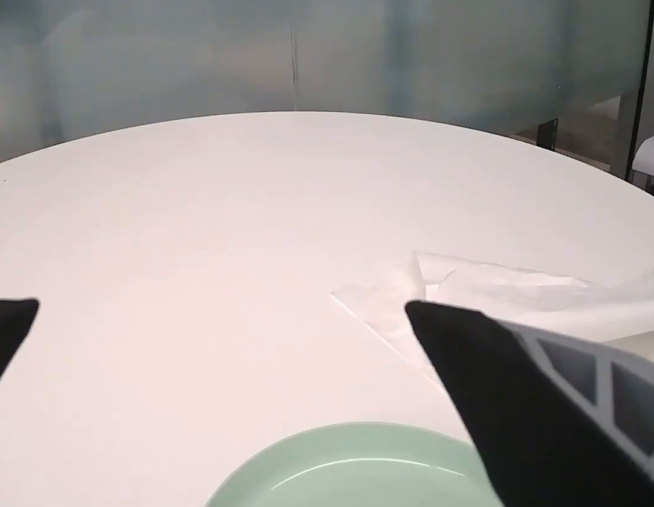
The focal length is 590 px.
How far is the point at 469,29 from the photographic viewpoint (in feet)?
4.421

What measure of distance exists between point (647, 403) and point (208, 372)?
0.381m

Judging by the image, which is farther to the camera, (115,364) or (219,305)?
(219,305)

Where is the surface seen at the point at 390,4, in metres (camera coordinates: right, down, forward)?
(0.144, -0.503, 1.169)

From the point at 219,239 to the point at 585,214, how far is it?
0.373 meters

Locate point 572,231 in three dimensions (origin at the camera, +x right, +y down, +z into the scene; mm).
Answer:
(242, -19, 600)

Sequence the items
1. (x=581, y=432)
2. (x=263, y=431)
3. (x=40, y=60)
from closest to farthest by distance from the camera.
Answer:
(x=581, y=432) → (x=263, y=431) → (x=40, y=60)

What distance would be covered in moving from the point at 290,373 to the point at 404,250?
0.196 meters

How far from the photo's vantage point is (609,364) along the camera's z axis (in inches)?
3.39

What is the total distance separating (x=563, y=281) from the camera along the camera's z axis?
20.52 inches

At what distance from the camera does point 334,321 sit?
48.5 cm

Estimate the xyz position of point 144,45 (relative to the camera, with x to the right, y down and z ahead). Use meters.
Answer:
(-0.299, -0.347, 0.922)

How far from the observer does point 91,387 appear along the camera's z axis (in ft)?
1.360

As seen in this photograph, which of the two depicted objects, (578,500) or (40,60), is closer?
(578,500)

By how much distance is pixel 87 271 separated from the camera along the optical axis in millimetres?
539

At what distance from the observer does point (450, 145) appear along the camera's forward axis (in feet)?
2.591

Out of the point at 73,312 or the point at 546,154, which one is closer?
the point at 73,312

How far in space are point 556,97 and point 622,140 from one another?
2.006 feet

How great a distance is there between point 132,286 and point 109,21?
1.864ft

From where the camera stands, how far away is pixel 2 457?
357mm

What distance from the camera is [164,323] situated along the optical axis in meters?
0.478

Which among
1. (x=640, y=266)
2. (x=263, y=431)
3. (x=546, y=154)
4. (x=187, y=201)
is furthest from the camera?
(x=546, y=154)

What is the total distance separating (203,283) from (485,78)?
1149mm
